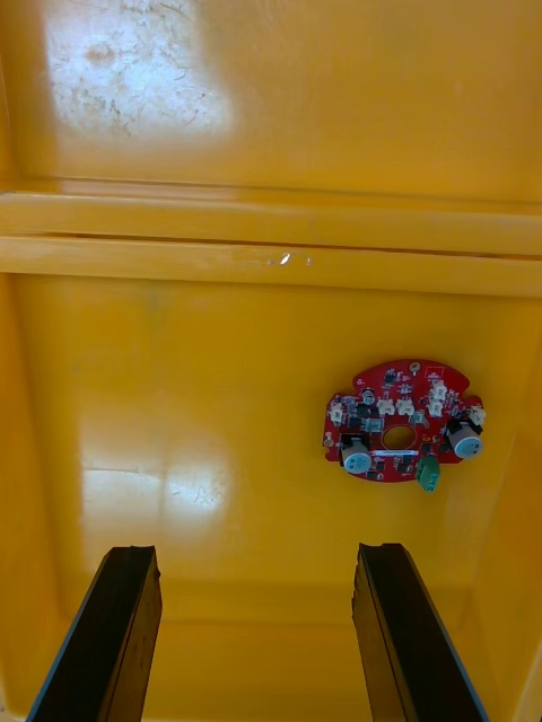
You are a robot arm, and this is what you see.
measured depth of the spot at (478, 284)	17.8 centimeters
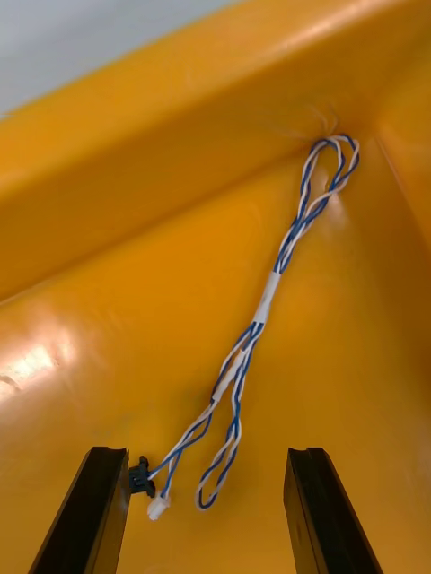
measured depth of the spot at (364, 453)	13.6 centimeters
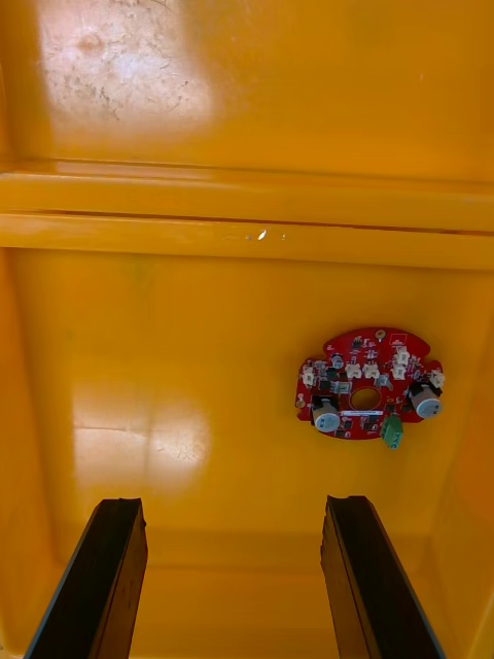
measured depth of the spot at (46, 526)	30.8 centimeters
